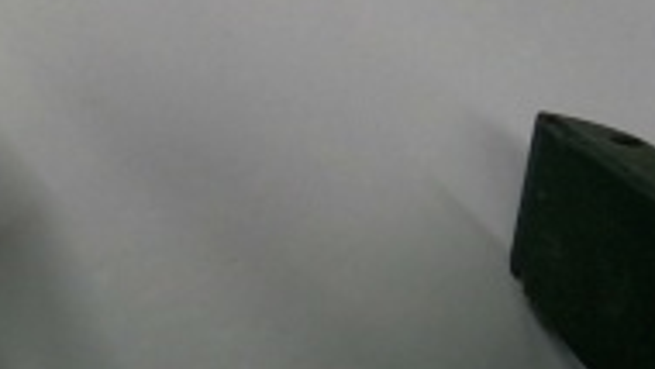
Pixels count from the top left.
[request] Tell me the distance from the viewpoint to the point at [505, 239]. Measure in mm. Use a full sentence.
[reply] Relative to the camera, the point at [505, 239] sits at a depth of 115 millimeters.
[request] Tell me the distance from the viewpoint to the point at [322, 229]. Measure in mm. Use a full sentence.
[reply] Relative to the camera, the point at [322, 229] sits at a depth of 110 millimeters.
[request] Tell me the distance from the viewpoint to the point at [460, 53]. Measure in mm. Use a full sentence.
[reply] Relative to the camera, the point at [460, 53] sits at a depth of 126 millimeters.
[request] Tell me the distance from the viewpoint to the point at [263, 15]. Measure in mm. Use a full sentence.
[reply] Relative to the camera, the point at [263, 15] sits at a depth of 122 millimeters.
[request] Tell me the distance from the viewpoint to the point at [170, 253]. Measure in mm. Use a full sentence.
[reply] Relative to the camera, the point at [170, 253] sits at a depth of 104 millimeters.
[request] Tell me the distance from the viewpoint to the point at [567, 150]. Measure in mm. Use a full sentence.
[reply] Relative to the camera, the point at [567, 150] sits at a depth of 87 millimeters.
